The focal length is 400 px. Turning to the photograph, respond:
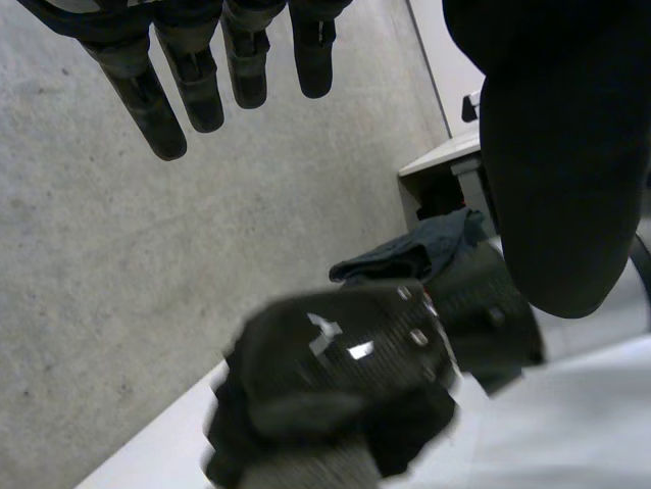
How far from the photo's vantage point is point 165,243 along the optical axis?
769 mm

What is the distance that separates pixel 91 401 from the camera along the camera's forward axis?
60.5 cm

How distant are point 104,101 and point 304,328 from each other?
2.401 feet

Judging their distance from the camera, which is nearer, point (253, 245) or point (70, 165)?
point (70, 165)

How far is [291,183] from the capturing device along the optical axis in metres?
1.136

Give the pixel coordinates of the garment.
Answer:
(428, 246)

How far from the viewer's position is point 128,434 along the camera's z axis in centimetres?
63.8

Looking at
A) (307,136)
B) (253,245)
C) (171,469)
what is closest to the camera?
(171,469)

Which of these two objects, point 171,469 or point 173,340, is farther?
point 173,340

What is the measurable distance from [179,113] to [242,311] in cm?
44.9

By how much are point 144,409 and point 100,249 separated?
279 mm

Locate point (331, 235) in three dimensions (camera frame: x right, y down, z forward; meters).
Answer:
(0.017, -0.028, 1.246)

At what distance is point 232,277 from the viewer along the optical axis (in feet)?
2.906

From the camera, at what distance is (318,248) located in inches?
46.43

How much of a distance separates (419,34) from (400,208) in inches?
52.68

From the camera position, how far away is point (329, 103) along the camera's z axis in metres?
1.403

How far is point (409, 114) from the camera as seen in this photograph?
207.9 cm

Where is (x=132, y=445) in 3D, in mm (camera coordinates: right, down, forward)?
(-302, 314, 618)
